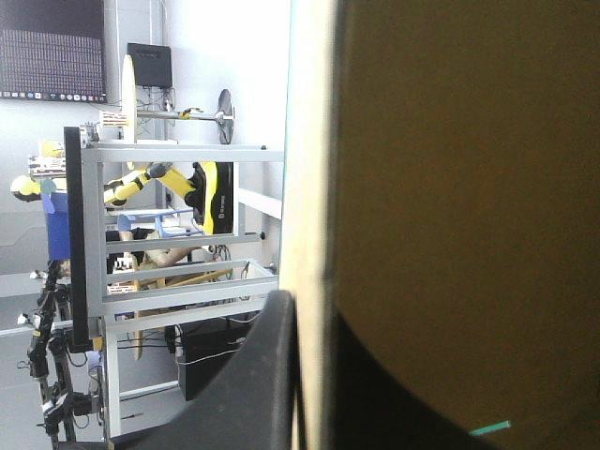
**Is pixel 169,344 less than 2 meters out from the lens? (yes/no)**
No.

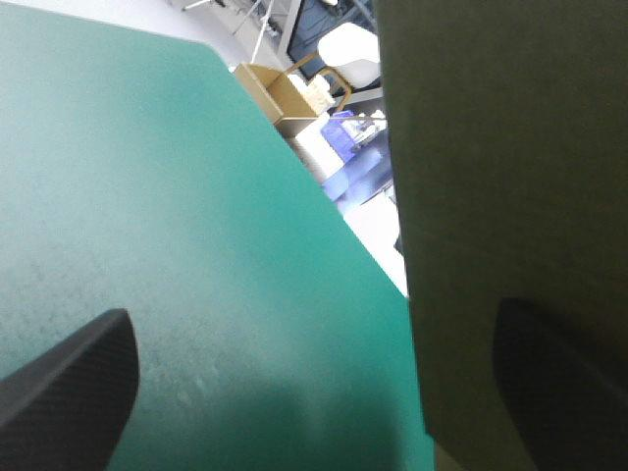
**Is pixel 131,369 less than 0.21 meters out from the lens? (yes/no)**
Yes.

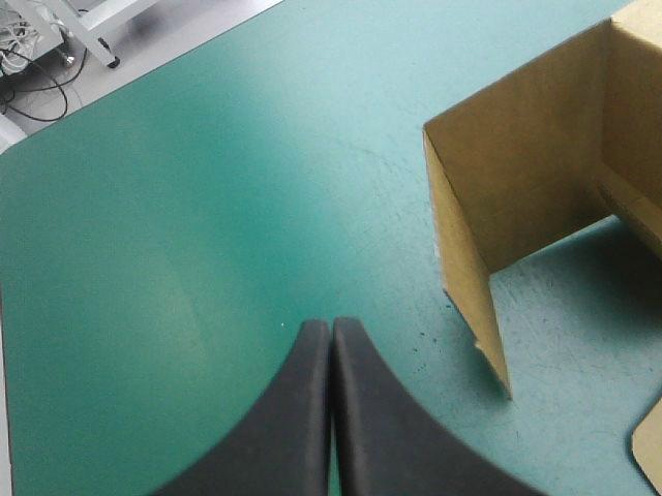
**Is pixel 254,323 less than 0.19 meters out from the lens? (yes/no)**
No.

